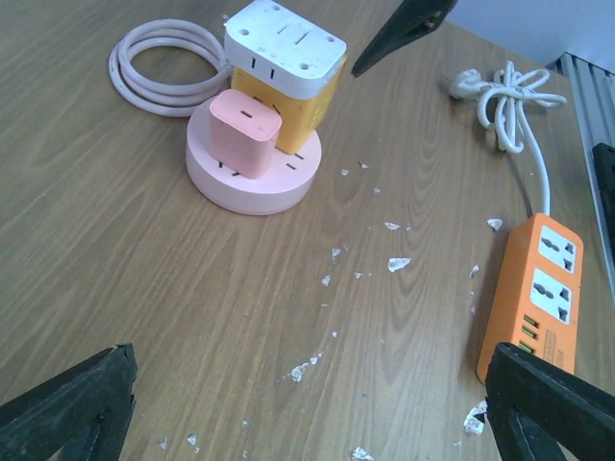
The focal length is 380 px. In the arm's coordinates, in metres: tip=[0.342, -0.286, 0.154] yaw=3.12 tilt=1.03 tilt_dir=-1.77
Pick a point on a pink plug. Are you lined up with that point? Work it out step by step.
Pink plug: at (244, 127)
Going straight down, the gripper lands at: (243, 424)
Gap right in the image ≈ -0.019 m
Gap up in the image ≈ 0.153 m
Image right, in the arm's axes = (cos(yaw), sin(yaw)) = (cos(3.12), sin(3.12)) = (-1.000, 0.022)
Image up, in the arm's axes = (-sin(yaw), cos(yaw)) = (-0.022, -1.000)
Move = gap right × image right + gap up × image up = -0.019 × (-1.000, 0.022) + 0.153 × (-0.022, -1.000) = (0.016, -0.153) m
New position = tip + move = (0.342, -0.286) + (0.016, -0.153) = (0.358, -0.439) m
Length of the move = √(0.016² + (-0.153)²) = 0.154 m
Lined up (within 0.02 m)? 0.154 ≥ 0.02, so no
